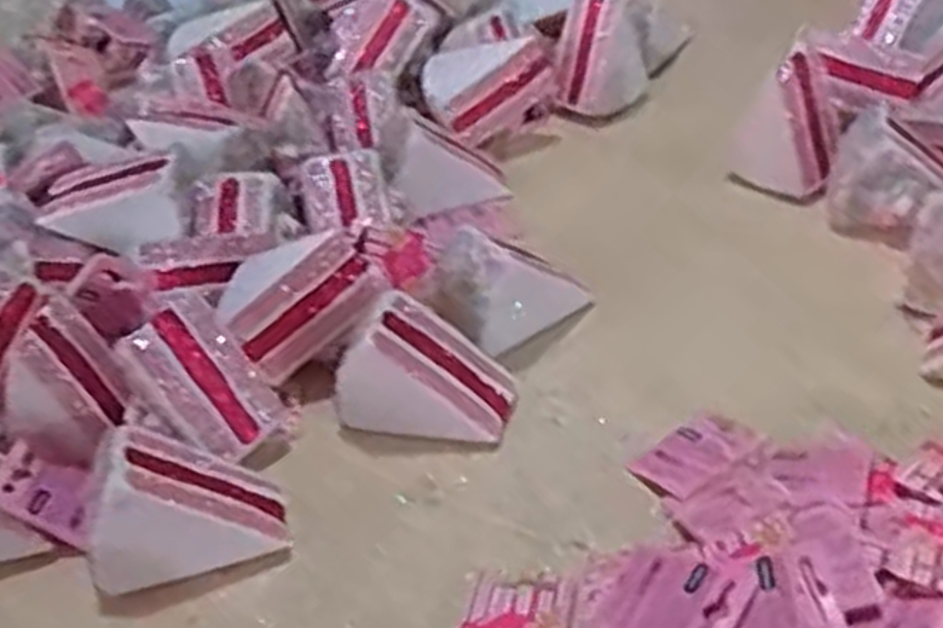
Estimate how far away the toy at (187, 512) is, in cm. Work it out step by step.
Edges: (84, 529), (289, 531)
Physical size ≈ 9.7 cm
Apparent size = √((289 - 84)² + (531 - 529)²) = 205 px
Focal length ≈ 1060 px
Depth = focal length · physical size / apparent size = 1060 · 9.7 / 205 = 50.2 cm
